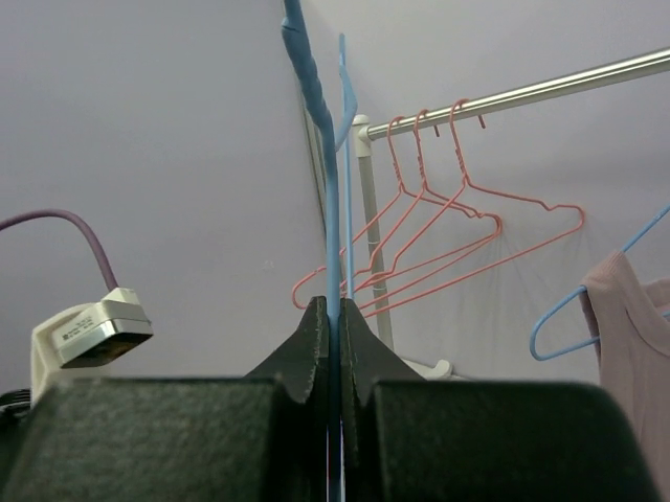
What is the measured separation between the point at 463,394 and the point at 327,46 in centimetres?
98.2

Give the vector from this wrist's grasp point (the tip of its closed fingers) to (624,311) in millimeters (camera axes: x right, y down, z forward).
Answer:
(213, 22, 151)

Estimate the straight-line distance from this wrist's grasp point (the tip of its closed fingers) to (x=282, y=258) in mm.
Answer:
826

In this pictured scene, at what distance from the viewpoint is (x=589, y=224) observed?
591 millimetres

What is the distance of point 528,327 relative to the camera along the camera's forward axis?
0.710 metres

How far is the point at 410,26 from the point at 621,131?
39.3 centimetres

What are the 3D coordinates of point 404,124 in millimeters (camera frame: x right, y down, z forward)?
(90, -179, 562)

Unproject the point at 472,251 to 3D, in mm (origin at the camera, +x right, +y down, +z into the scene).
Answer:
(244, -7, 750)

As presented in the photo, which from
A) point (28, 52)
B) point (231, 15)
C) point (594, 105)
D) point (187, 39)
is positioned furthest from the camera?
point (231, 15)

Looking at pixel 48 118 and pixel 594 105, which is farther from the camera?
pixel 48 118

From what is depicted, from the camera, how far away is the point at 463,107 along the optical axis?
0.493m

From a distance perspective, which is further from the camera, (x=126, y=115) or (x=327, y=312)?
(x=126, y=115)

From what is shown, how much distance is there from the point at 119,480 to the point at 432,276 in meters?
0.838

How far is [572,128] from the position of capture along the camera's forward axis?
0.571 m

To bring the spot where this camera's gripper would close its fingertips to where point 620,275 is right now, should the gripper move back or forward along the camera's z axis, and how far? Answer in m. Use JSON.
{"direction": "forward", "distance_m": 0.148}

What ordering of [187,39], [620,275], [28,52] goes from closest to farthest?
[620,275] < [28,52] < [187,39]

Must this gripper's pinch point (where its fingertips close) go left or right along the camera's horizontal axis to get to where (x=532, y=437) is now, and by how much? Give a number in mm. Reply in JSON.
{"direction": "right", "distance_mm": 16}

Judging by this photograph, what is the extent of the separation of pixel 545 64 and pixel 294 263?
643 mm

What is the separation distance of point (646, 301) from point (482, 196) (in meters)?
0.424

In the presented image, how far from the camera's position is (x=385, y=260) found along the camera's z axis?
936mm

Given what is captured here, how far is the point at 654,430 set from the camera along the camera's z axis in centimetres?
33.7

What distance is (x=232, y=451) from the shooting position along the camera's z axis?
0.100 ft

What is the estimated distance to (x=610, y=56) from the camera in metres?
0.515

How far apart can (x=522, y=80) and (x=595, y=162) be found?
6.33 inches

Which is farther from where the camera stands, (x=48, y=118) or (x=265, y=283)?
(x=265, y=283)

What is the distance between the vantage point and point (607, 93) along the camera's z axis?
0.529 metres

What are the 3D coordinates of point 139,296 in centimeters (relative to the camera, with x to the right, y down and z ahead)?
(-37.8, 7.8, 77.2)
